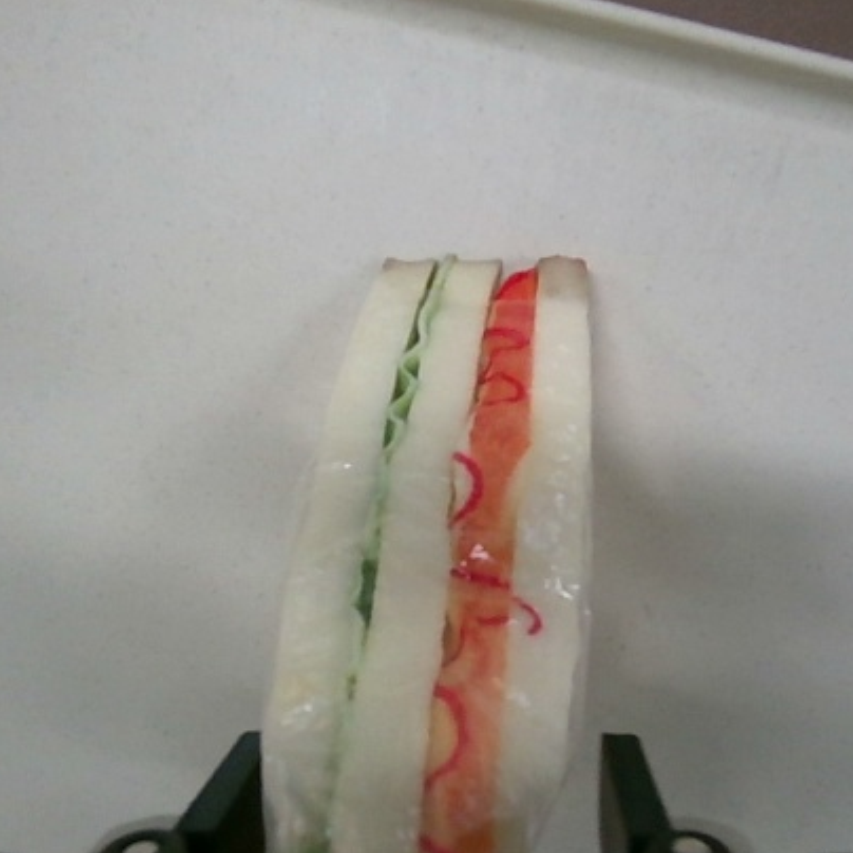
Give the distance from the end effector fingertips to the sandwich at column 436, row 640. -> 5.1 centimetres
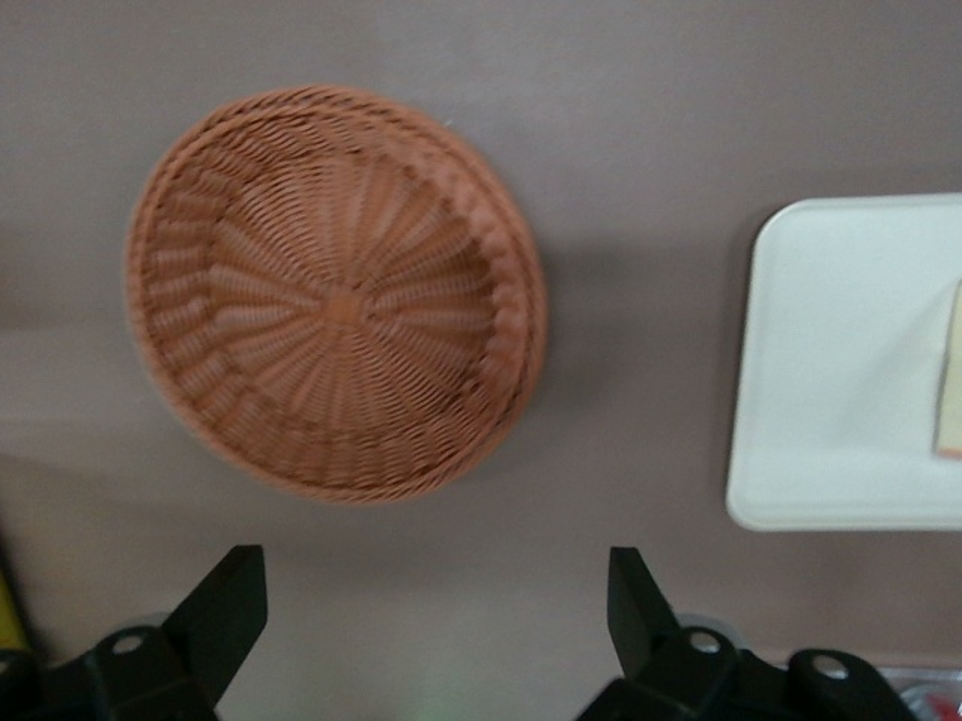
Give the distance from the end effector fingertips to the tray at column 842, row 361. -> 40.1 centimetres
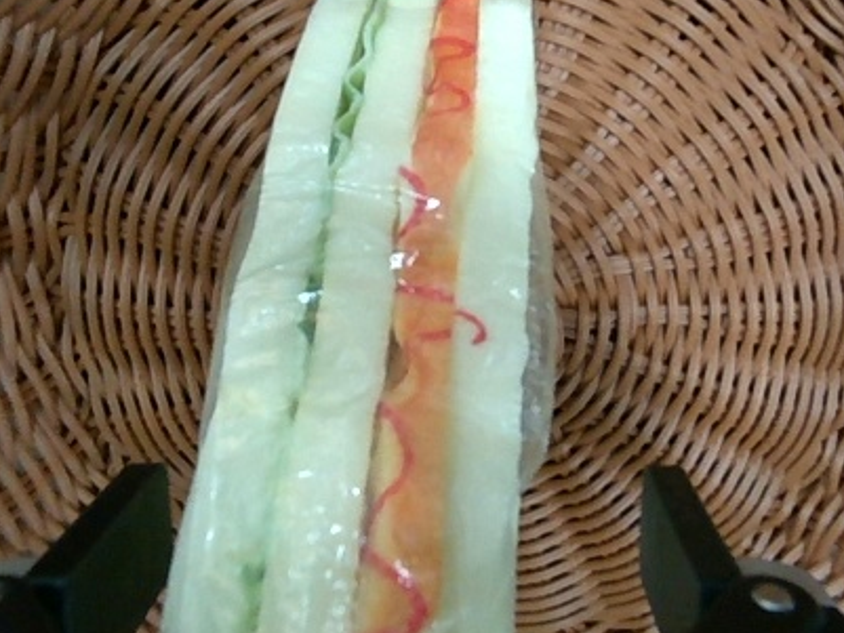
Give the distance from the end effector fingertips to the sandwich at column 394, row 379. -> 4.6 centimetres
